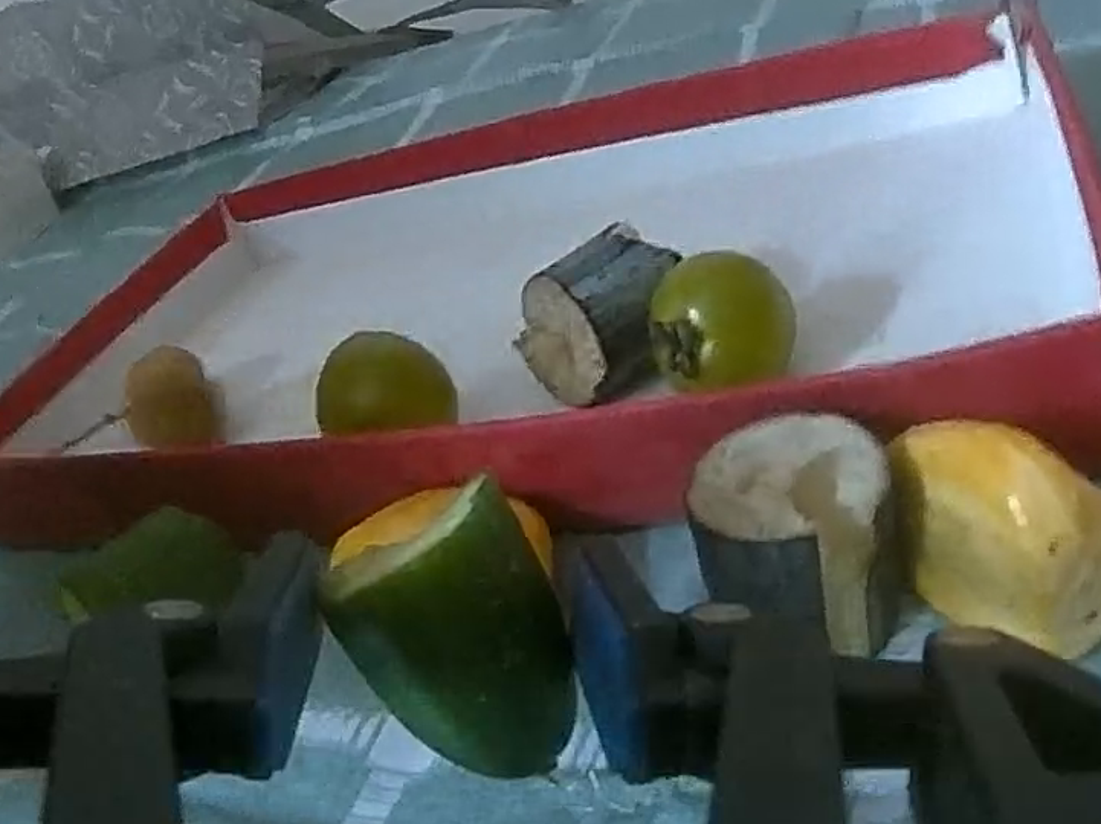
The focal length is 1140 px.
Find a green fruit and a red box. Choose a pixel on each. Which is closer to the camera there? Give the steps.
Green fruit: pixel (718, 318), depth ≈ 23.9 cm
Red box: pixel (921, 188), depth ≈ 30.8 cm
Comparison: 23.9 < 30.8
Closer: green fruit
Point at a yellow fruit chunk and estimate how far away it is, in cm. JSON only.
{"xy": [1014, 545], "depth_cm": 14.9}
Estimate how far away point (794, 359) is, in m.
0.260
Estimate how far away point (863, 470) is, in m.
0.172
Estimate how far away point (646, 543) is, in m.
0.223
